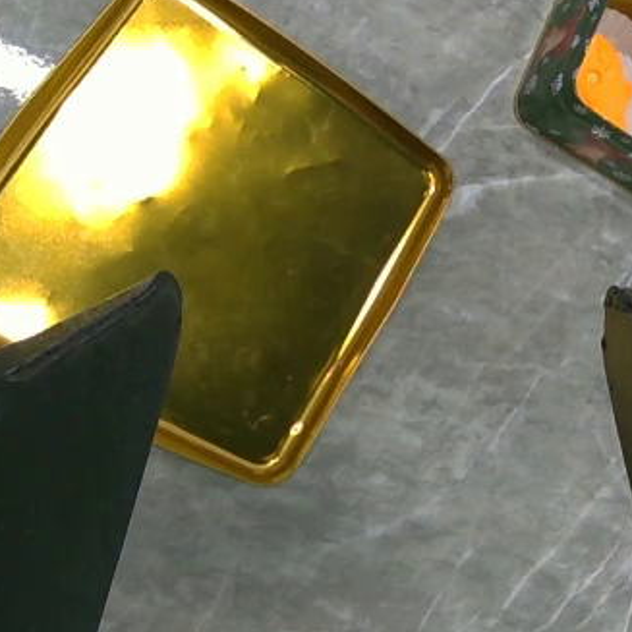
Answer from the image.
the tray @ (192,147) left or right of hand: Left
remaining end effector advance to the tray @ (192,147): 15.4 centimetres
